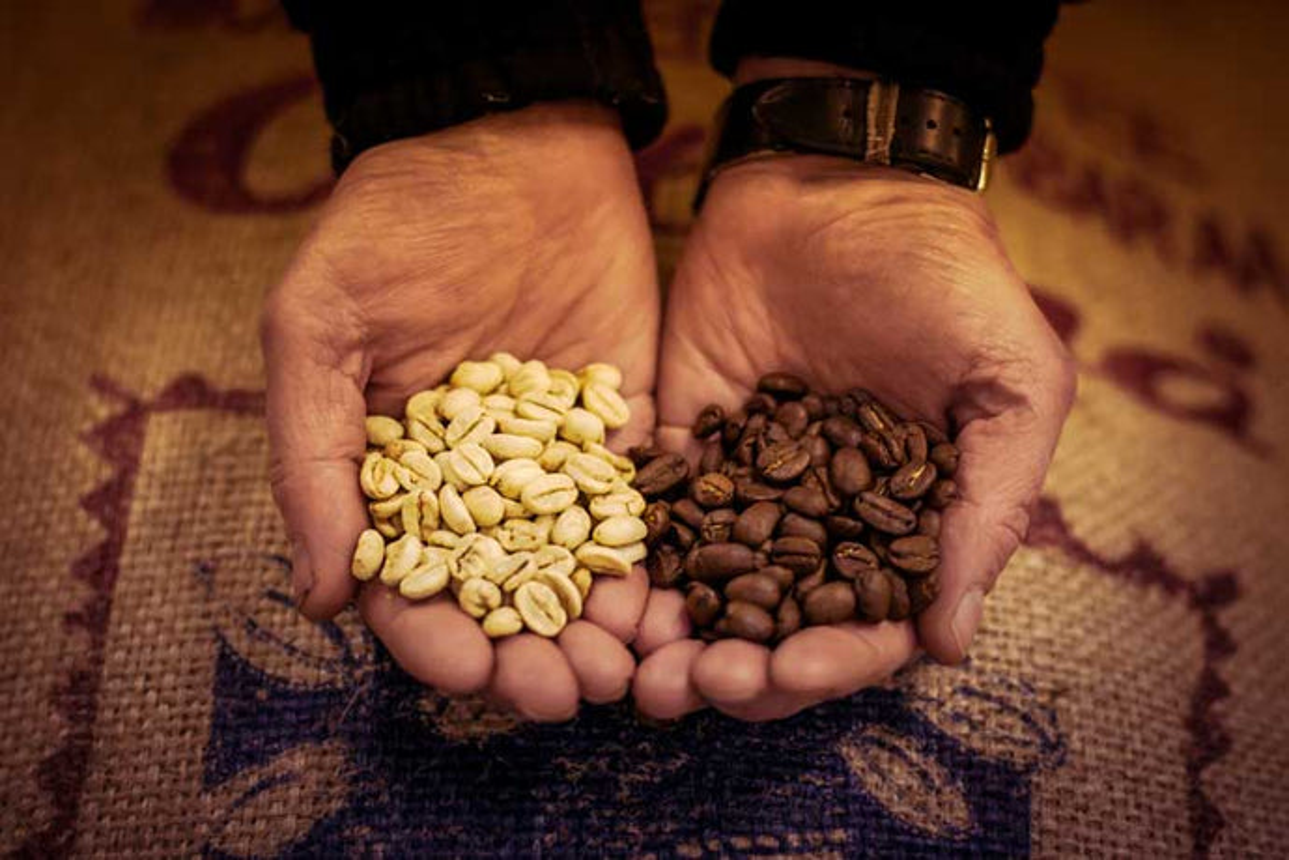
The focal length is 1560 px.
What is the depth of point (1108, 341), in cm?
45.2
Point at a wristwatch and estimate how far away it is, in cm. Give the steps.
Position in the image: (852, 126)
Edge pixels: (718, 118), (991, 137)
Span in pixels = √((991 − 718)² + (137 − 118)²) = 274 px
Real span ≈ 6.7 cm
Depth = focal length × real span ÷ span in pixels = 1560 × 6.7 ÷ 274 = 38.1 cm
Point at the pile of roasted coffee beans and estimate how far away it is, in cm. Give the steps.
Position in the image: (800, 513)
Edge pixels: (647, 535), (953, 490)
Span in pixels = √((953 − 647)² + (535 − 490)²) = 309 px
Real span ≈ 6.8 cm
Depth = focal length × real span ÷ span in pixels = 1560 × 6.8 ÷ 309 = 34.3 cm
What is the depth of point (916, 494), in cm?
33.7
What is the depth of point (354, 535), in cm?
32.6
